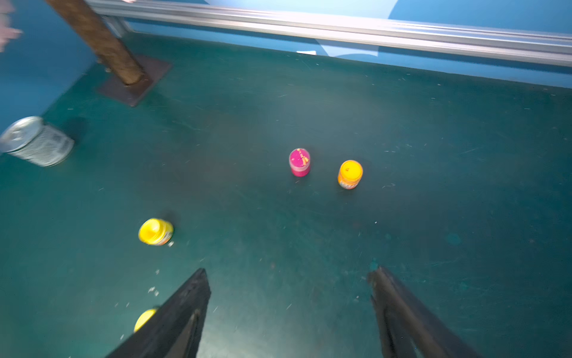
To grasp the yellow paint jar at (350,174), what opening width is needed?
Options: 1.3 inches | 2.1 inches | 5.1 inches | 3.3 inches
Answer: 1.3 inches
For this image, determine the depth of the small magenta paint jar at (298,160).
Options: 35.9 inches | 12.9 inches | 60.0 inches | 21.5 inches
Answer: 12.9 inches
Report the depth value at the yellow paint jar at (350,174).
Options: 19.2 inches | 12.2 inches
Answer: 12.2 inches
